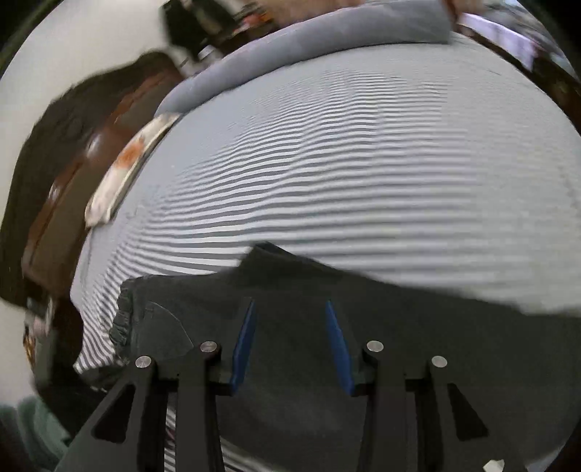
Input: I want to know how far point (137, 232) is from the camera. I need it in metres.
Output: 0.474 m
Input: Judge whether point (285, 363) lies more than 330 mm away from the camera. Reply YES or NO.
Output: NO
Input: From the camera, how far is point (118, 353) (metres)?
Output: 0.310 m
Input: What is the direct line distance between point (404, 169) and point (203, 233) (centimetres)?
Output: 29.9 cm
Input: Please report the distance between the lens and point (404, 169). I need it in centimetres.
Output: 23.0 cm
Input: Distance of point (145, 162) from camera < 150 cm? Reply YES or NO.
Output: YES
